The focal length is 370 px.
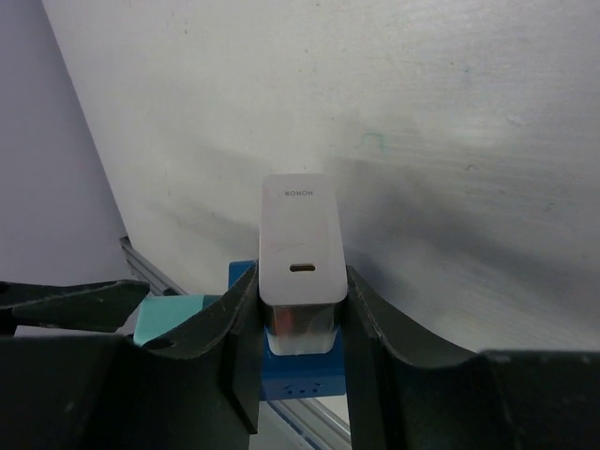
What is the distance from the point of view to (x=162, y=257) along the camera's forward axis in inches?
19.92

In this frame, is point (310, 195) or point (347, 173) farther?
point (347, 173)

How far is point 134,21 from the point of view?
0.971 feet

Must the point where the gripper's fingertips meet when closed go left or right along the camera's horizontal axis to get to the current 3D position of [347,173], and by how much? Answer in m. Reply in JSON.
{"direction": "right", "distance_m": 0.021}

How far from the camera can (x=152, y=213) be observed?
466 mm

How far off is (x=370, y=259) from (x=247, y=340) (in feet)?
0.358

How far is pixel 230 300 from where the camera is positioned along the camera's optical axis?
4.14 inches

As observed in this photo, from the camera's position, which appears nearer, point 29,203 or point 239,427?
point 239,427

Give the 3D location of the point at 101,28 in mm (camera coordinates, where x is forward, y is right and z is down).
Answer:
(356, -201, -198)

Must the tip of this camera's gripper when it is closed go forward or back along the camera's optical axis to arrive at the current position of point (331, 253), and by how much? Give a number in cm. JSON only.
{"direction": "back", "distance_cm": 2.3}

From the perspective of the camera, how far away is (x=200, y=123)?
0.911 ft

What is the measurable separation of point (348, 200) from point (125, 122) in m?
0.331

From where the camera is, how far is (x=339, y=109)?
0.563 ft

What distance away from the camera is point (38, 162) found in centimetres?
54.4

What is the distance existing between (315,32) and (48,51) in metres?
0.533

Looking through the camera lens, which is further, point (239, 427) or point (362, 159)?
point (362, 159)

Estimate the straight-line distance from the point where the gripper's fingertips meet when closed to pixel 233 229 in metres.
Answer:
0.168

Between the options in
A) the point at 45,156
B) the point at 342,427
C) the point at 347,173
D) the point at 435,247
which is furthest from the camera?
the point at 45,156

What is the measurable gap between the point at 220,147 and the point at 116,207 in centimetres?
45.0

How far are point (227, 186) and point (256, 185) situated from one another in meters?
0.043

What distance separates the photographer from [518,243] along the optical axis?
13.3 centimetres

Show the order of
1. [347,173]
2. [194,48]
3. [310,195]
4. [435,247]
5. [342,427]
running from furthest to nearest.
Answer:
[342,427] → [194,48] → [347,173] → [435,247] → [310,195]

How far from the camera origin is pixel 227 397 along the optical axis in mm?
76

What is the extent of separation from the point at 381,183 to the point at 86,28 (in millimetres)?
398

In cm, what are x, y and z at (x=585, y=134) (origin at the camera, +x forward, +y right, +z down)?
(10.6, 8.1, -2.8)

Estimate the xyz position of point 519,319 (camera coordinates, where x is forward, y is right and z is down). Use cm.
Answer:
(14.4, 8.4, 3.5)

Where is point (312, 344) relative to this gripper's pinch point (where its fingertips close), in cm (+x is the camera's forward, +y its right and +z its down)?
(-0.2, 0.3, 2.8)
